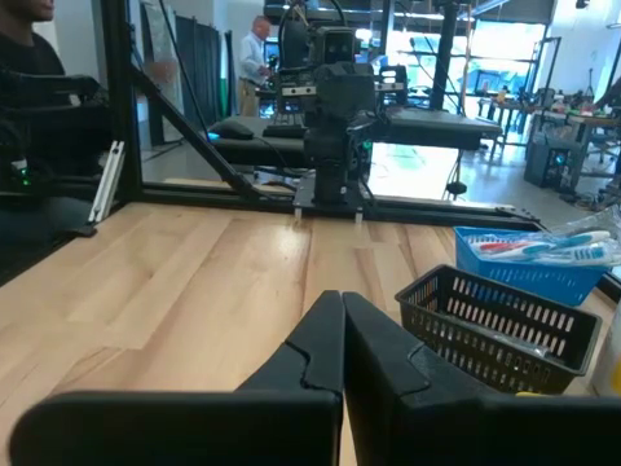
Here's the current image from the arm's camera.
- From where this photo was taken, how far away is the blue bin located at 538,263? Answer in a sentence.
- The depth of the blue bin located at 538,263 is 18.7 in.
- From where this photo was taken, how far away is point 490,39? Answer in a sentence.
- The depth of point 490,39 is 164.7 in.
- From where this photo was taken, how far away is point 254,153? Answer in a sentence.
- The depth of point 254,153 is 41.7 in.
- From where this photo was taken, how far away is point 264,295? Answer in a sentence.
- The depth of point 264,295 is 18.8 in.
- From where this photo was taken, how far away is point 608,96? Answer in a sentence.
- The depth of point 608,96 is 143.7 in.
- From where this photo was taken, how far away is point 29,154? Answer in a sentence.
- The depth of point 29,154 is 30.2 in.
